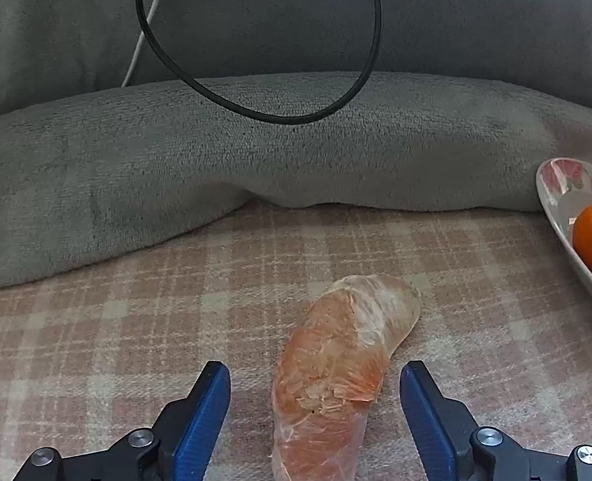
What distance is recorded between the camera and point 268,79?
16.7 cm

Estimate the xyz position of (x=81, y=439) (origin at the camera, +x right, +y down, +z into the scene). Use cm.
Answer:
(-8.6, 7.4, 10.5)

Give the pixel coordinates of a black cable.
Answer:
[280, 119]

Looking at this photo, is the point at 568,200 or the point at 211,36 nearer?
the point at 211,36

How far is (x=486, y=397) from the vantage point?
0.123m

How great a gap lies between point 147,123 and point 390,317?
0.141 m

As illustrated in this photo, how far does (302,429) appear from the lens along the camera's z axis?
0.328 ft

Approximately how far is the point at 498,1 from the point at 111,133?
0.771 feet

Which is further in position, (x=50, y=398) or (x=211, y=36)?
(x=211, y=36)

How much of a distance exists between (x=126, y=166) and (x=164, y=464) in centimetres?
13.4

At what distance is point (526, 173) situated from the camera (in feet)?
0.641

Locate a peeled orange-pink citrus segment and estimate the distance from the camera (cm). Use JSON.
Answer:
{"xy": [336, 388], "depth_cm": 10.9}

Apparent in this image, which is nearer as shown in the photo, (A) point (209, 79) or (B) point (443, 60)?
(A) point (209, 79)

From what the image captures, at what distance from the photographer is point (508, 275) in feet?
0.564

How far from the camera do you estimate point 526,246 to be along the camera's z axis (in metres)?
0.190

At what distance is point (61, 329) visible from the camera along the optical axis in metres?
0.138

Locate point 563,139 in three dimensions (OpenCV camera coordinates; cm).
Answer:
(19.6, -8.2, 20.4)

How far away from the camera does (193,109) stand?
0.515ft

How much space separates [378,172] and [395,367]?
9.7 centimetres
